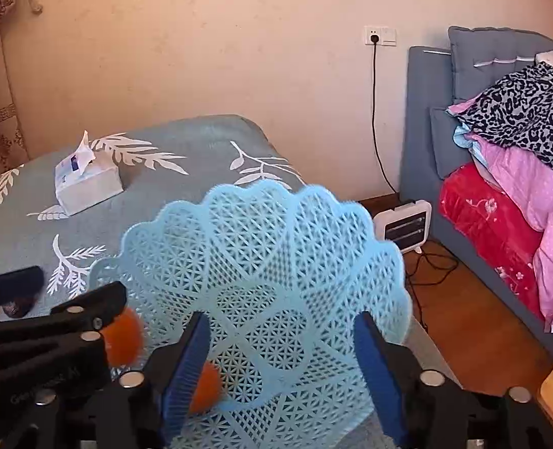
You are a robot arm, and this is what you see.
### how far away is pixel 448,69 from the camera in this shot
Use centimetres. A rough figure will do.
121

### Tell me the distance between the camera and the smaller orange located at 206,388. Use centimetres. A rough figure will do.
15

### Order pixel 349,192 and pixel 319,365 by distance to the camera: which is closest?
pixel 319,365

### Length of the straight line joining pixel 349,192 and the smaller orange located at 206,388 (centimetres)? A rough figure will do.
149

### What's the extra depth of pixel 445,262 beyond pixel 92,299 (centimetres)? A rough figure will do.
117

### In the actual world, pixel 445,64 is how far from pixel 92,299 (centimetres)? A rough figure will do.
161

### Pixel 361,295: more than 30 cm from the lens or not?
no

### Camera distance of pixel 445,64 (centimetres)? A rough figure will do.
120

